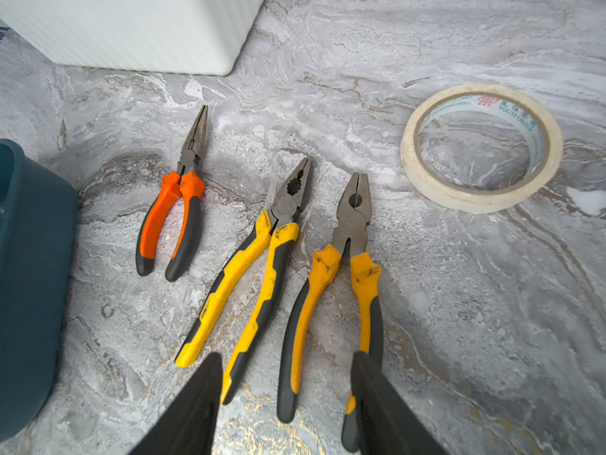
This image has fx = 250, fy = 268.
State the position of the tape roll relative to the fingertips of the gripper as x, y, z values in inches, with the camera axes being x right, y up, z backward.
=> (6.5, 5.6, -4.2)
